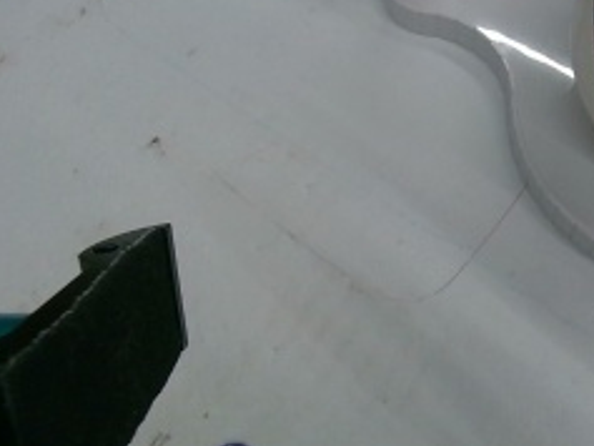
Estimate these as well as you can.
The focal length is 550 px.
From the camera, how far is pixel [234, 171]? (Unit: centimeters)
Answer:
27.5
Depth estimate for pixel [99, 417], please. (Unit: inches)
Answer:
3.0
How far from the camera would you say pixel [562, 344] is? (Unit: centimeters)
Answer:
20.2
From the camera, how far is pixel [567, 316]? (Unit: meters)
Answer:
0.206
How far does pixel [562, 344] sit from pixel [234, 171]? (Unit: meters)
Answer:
0.169
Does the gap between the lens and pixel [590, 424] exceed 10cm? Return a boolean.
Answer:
true
